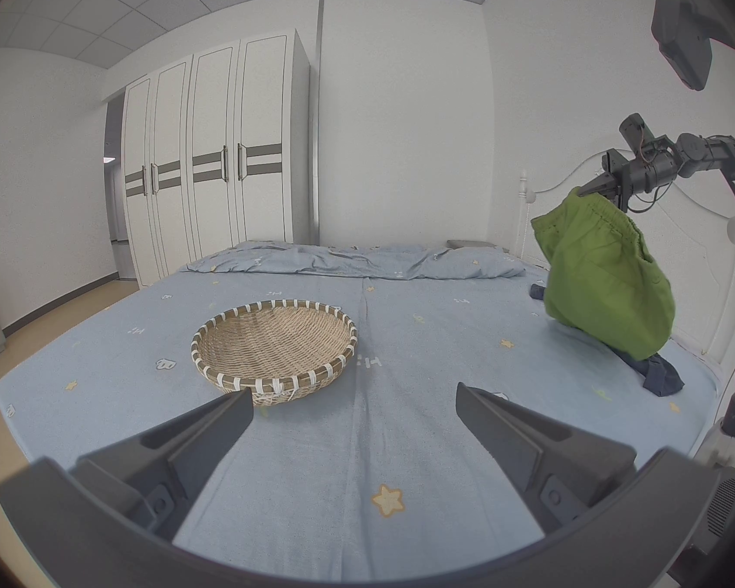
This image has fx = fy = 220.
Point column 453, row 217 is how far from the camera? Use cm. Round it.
About 186 cm
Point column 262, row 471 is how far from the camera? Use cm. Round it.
About 21 cm
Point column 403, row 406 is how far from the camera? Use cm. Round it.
About 33 cm
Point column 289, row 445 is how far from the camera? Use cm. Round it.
About 25 cm
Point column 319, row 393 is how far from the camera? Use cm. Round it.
About 34 cm
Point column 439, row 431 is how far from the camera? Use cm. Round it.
About 28 cm
